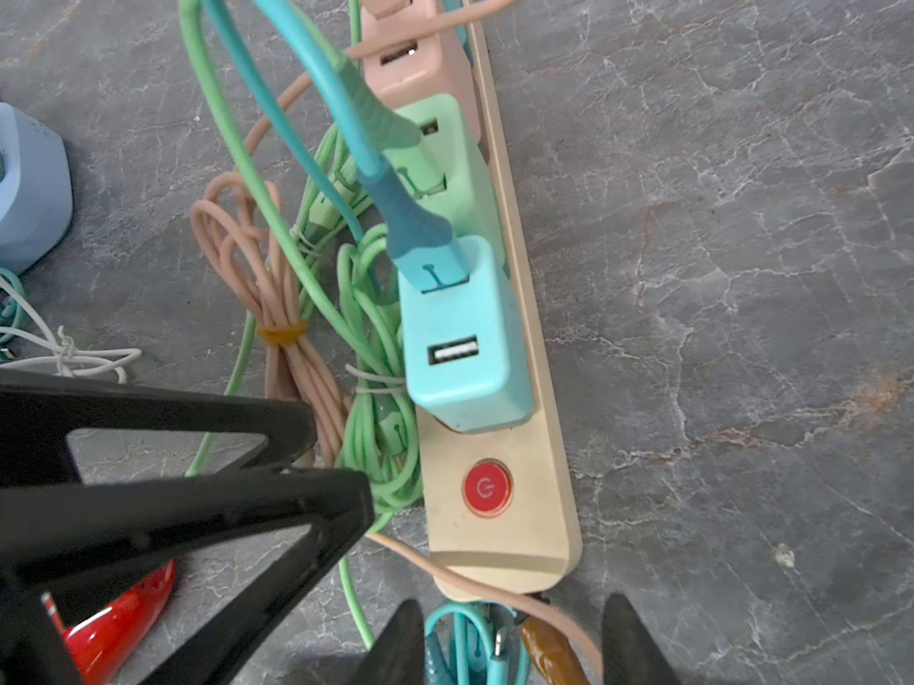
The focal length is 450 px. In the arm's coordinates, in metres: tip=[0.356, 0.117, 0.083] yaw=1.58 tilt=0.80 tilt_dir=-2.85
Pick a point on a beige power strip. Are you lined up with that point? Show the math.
Beige power strip: at (500, 529)
Where the gripper would land, going straight down: (564, 585)
Gap right in the picture ≈ -0.010 m
Gap up in the picture ≈ 0.018 m
Picture right, in the arm's axes = (cos(yaw), sin(yaw)) = (cos(1.58), sin(1.58)) = (-0.009, 1.000)
Picture up, in the arm's axes = (-sin(yaw), cos(yaw)) = (-1.000, -0.009)
Move = gap right * picture right + gap up * picture up = -0.010 * (-0.009, 1.000) + 0.018 * (-1.000, -0.009) = (-0.018, -0.010) m
New position = tip + move = (0.356, 0.117) + (-0.018, -0.010) = (0.338, 0.107) m
Distance to move = sqrt((-0.018)^2 + (-0.010)^2) = 0.021 m
Lined up (within 0.02 m)? 0.021 >= 0.02, so no
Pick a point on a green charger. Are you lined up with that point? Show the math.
Green charger: at (450, 158)
Where the gripper would land, going straight down: (564, 585)
Gap right in the picture ≈ -0.016 m
Gap up in the picture ≈ 0.113 m
Picture right, in the arm's axes = (cos(yaw), sin(yaw)) = (cos(1.58), sin(1.58)) = (-0.009, 1.000)
Picture up, in the arm's axes = (-sin(yaw), cos(yaw)) = (-1.000, -0.009)
Move = gap right * picture right + gap up * picture up = -0.016 * (-0.009, 1.000) + 0.113 * (-1.000, -0.009) = (-0.113, -0.017) m
New position = tip + move = (0.356, 0.117) + (-0.113, -0.017) = (0.243, 0.100) m
Distance to move = sqrt((-0.113)^2 + (-0.017)^2) = 0.114 m
Lined up (within 0.02 m)? 0.114 >= 0.02, so no
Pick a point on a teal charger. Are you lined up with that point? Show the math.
Teal charger: at (464, 354)
Where the gripper would land, going straight down: (564, 585)
Gap right in the picture ≈ -0.008 m
Gap up in the picture ≈ 0.055 m
Picture right, in the arm's axes = (cos(yaw), sin(yaw)) = (cos(1.58), sin(1.58)) = (-0.009, 1.000)
Picture up, in the arm's axes = (-sin(yaw), cos(yaw)) = (-1.000, -0.009)
Move = gap right * picture right + gap up * picture up = -0.008 * (-0.009, 1.000) + 0.055 * (-1.000, -0.009) = (-0.055, -0.008) m
New position = tip + move = (0.356, 0.117) + (-0.055, -0.008) = (0.301, 0.109) m
Distance to move = sqrt((-0.055)^2 + (-0.008)^2) = 0.056 m
Lined up (within 0.02 m)? 0.056 >= 0.02, so no
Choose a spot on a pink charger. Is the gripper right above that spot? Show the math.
Pink charger: at (414, 61)
Where the gripper would land, going straight down: (564, 585)
Gap right in the picture ≈ -0.027 m
Gap up in the picture ≈ 0.143 m
Picture right, in the arm's axes = (cos(yaw), sin(yaw)) = (cos(1.58), sin(1.58)) = (-0.009, 1.000)
Picture up, in the arm's axes = (-sin(yaw), cos(yaw)) = (-1.000, -0.009)
Move = gap right * picture right + gap up * picture up = -0.027 * (-0.009, 1.000) + 0.143 * (-1.000, -0.009) = (-0.143, -0.028) m
New position = tip + move = (0.356, 0.117) + (-0.143, -0.028) = (0.213, 0.089) m
Distance to move = sqrt((-0.143)^2 + (-0.028)^2) = 0.146 m
Lined up (within 0.02 m)? 0.146 >= 0.02, so no
